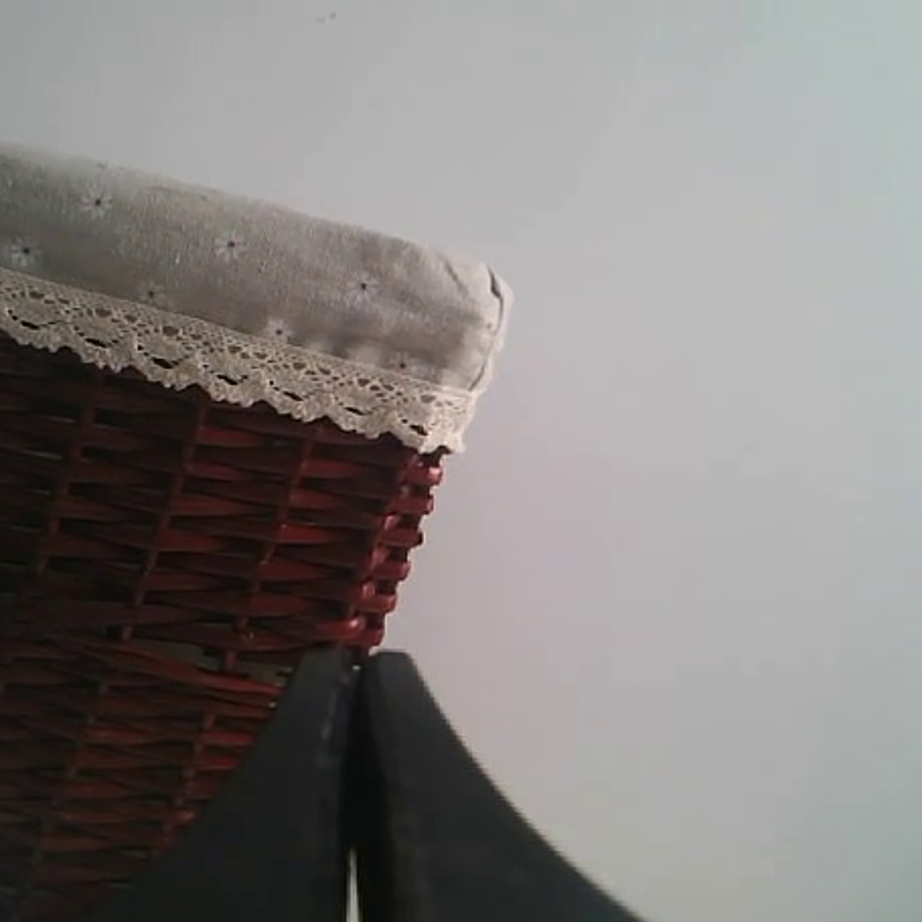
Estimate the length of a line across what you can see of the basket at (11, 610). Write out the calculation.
True size ≈ 29.5 cm
Edges: (89, 906), (108, 168)
Apparent size = √((108 - 89)² + (906 - 168)²) = 738 px
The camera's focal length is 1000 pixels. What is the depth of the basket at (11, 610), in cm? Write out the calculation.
Depth = focal length × true size / apparent size = 1000 × 29.5 / 738 = 40.0 cm
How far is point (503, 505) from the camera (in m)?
0.67
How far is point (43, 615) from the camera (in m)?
0.39
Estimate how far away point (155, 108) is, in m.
0.62
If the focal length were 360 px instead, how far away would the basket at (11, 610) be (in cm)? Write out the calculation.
Depth = focal length × true size / apparent size = 360 × 29.5 / 738 = 14.4 cm
